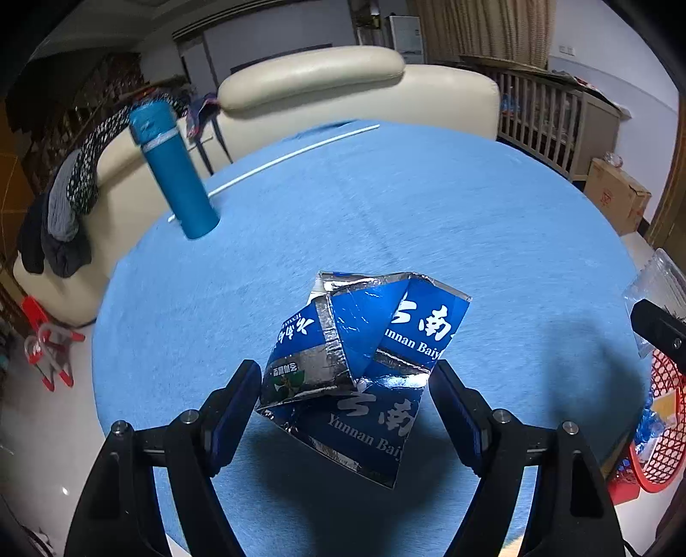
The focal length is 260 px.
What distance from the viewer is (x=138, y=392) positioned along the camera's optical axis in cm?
16.6

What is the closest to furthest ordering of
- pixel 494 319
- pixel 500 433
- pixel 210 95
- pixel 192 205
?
pixel 500 433, pixel 494 319, pixel 192 205, pixel 210 95

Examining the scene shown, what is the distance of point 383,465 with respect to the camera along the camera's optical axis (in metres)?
0.084

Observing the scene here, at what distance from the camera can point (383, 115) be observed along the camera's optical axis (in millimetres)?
594

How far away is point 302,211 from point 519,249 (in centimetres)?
24.2

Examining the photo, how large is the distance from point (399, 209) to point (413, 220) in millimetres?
26

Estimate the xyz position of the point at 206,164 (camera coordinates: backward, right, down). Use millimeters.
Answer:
(-596, -376, -360)

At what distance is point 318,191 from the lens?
1.072ft

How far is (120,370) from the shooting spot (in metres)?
0.183

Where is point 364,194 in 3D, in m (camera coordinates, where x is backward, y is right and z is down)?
(-0.304, 0.027, -0.121)

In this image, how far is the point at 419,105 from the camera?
1.893 ft

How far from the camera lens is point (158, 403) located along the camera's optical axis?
0.520 ft

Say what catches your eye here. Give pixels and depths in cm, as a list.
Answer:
- thin white rod (275, 162): 44.1 cm
- cream sofa (322, 86): 51.5 cm
- teal bottle (176, 172): 24.7 cm
- blue round table (386, 206): 28.0 cm

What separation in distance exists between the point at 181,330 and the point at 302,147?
44.0 cm

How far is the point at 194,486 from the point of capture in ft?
0.144

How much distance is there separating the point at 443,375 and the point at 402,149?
0.426m

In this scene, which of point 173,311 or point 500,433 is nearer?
point 500,433

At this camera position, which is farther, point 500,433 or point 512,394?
point 512,394
